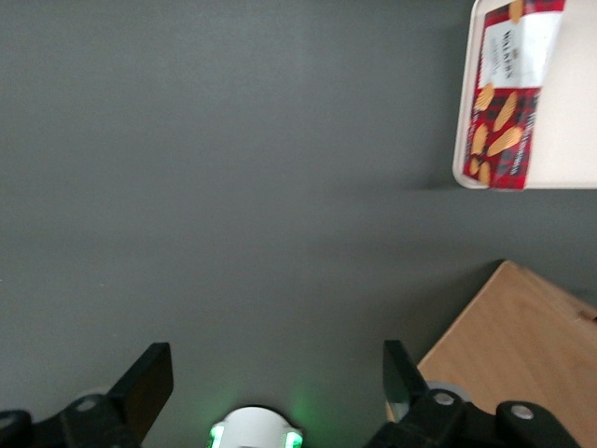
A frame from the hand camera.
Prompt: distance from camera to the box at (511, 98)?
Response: It's 42.5 centimetres away.

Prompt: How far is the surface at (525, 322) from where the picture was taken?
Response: About 47.6 centimetres from the camera.

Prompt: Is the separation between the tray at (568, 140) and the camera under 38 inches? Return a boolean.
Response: True

